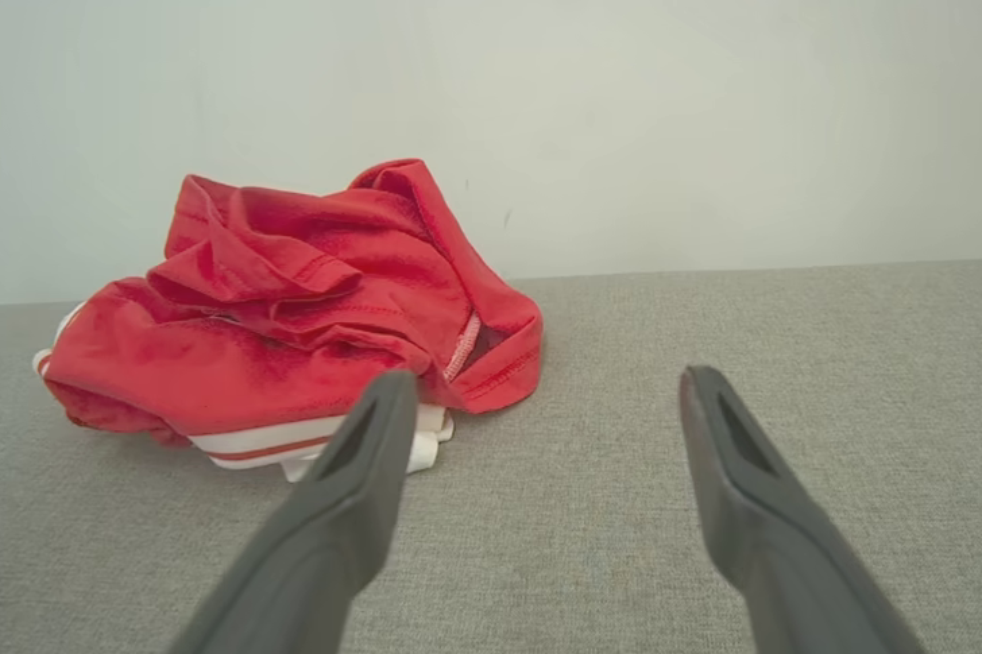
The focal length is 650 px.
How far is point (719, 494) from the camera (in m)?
0.085
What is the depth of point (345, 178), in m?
0.600
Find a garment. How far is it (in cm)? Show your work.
Pixel: (316, 290)
Edges: (56, 335), (534, 306)
Apparent size = √((534 − 56)² + (335 − 306)²) = 479 px
Actual size ≈ 20.9 cm
Distance from the camera = focal length × actual size / apparent size = 650 × 20.9 / 479 = 28.4 cm
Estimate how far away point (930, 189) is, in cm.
56.1
